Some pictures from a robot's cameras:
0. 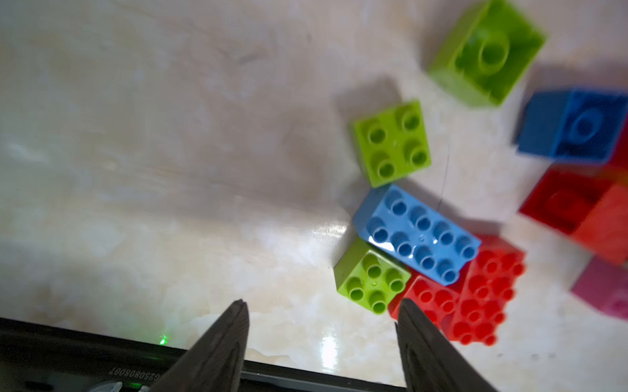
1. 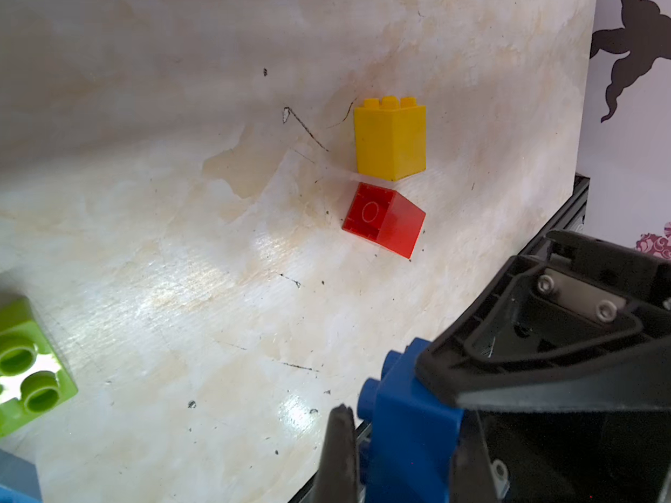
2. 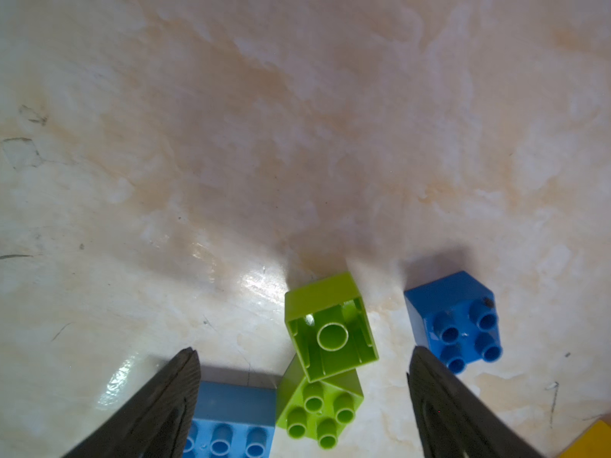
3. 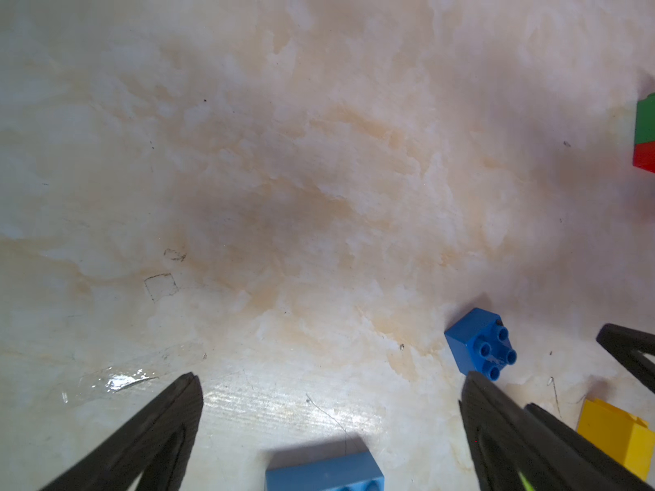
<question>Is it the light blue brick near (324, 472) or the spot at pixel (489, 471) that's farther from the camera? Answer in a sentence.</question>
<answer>The light blue brick near (324, 472) is the farther one.</answer>
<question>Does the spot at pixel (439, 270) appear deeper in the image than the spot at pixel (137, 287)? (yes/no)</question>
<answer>yes</answer>
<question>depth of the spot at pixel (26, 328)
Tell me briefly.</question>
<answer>0.119 m.</answer>
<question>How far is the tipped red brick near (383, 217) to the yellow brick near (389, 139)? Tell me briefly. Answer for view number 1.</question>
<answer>Somewhere around 0.043 m.</answer>
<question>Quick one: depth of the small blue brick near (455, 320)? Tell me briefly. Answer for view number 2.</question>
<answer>0.114 m, roughly.</answer>
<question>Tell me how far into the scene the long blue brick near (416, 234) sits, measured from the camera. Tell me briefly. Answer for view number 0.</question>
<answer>Around 0.121 m.</answer>
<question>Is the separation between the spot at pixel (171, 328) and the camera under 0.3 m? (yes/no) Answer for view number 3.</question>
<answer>yes</answer>
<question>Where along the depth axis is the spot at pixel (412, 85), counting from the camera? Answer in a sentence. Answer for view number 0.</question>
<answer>It's about 0.115 m away.</answer>
